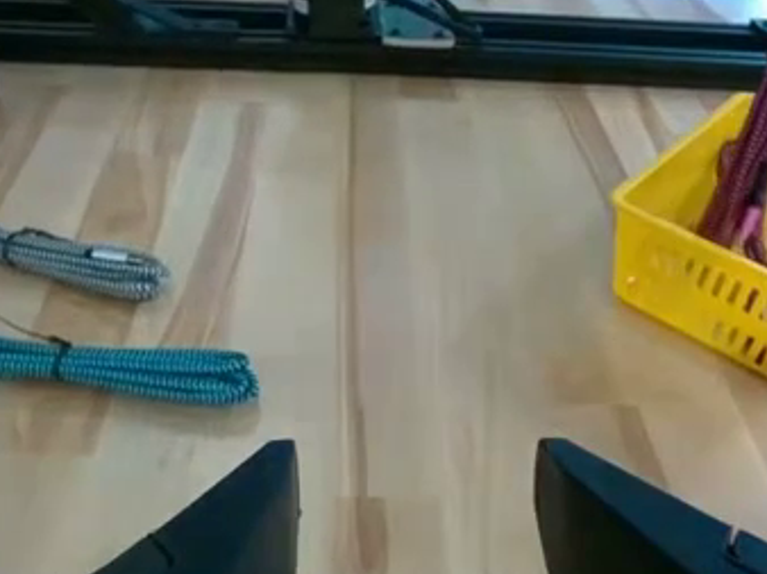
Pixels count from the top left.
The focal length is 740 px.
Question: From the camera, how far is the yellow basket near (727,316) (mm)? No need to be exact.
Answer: 315 millimetres

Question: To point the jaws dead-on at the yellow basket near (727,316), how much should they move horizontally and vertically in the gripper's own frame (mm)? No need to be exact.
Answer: 145 millimetres right and 40 millimetres down

